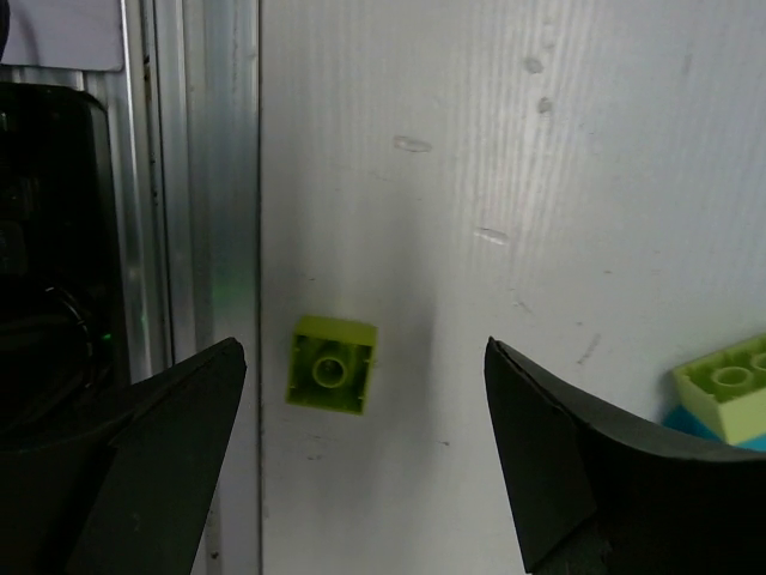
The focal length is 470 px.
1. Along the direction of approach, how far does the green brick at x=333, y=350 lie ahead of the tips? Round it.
2cm.
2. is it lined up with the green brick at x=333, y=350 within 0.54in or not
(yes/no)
No.
